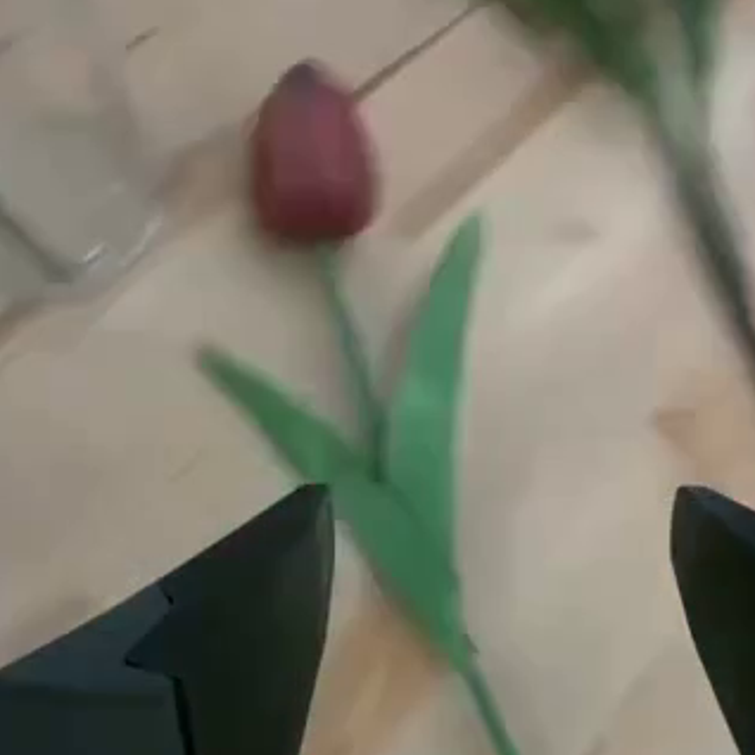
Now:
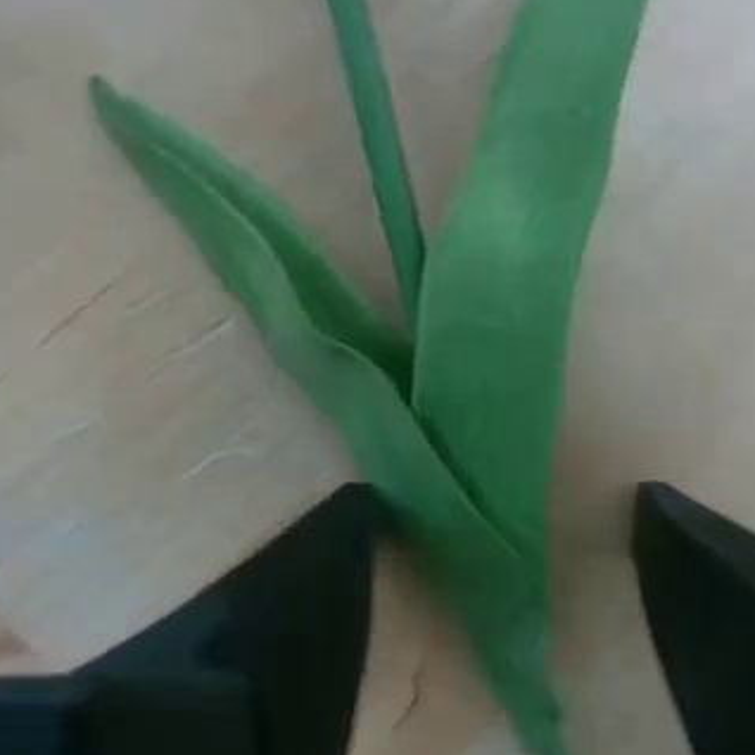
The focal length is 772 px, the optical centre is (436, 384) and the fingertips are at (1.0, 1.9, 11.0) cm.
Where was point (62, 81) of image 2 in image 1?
[179, 350]
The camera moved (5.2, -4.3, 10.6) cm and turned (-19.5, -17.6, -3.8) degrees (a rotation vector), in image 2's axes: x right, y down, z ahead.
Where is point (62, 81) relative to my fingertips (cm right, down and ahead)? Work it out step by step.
In image 1: (179, 350)
Lens distortion: small
With the camera's turn undone = (179, 350) rotated by (19.5, 17.6, 3.8) degrees = (429, 69)
Shift in x = 429 - 62 = 367 px
Pixels from centre = 429 - 436 = -7 px
Depth = (focal length * move right - pixels from centre * move ahead) / shift = (772 * 5.2 - (-7) * 10.6) / 367 = (4014.4 - (-74.2)) / 367 = 4088.6 / 367 = 11.1 cm
Right of the camera = (x - centre x) * depth / focal length = (62 - 436) * 11.1 / 772 = -5.4 cm
Down from the camera = (y - centre y) * depth / focal length = (81 - 384) * 11.1 / 772 = -4.4 cm
Offset = (right, down, depth) - fingertips = (-5.4, -4.4, 11.1) - (1.0, 1.9, 11.0) = (-6.4, -6.3, 0.1) cm
Is that point where the fingertips would close? no
